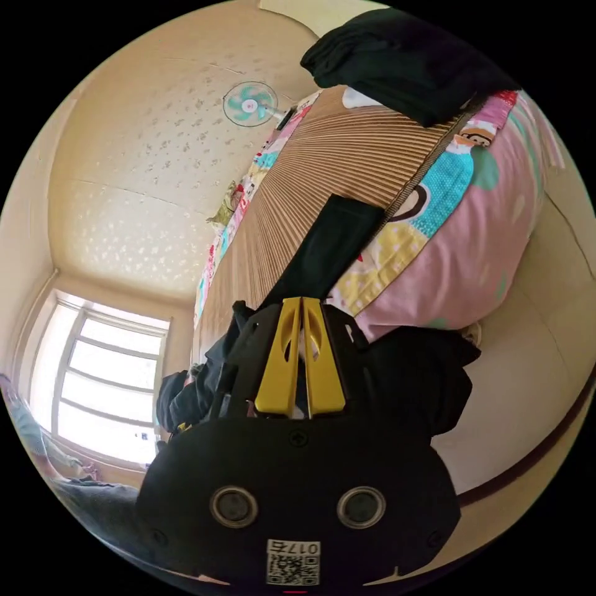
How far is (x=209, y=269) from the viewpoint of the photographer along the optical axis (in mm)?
1288

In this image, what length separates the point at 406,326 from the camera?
15.4 centimetres

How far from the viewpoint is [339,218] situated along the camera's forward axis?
0.677 ft

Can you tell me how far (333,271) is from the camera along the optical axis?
0.656 ft

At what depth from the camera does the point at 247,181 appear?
101.0 cm

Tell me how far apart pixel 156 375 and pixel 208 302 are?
46.04 inches

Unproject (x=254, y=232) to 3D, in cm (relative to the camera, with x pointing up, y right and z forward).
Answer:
(23.5, -14.4, 53.5)

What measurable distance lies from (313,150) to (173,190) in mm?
1350

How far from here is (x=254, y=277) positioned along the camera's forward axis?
431mm

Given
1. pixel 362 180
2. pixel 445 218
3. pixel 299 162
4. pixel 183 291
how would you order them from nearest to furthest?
pixel 445 218
pixel 362 180
pixel 299 162
pixel 183 291

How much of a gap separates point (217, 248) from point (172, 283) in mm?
904

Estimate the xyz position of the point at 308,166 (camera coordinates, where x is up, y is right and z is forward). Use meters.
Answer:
(0.331, 0.023, 0.344)

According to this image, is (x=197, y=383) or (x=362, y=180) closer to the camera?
(x=362, y=180)

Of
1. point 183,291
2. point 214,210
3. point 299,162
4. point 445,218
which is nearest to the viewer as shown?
point 445,218

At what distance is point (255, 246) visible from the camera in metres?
0.489

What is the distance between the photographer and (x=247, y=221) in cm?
67.7

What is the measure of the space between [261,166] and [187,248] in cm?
108.6

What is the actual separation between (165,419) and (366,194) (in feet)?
3.756

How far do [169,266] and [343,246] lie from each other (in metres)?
1.931

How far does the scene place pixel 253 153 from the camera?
1012mm

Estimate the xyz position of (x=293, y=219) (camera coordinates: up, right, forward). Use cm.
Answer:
(17.3, -1.1, 33.2)

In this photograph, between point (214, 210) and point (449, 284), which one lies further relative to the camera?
point (214, 210)

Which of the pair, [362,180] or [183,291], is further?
[183,291]
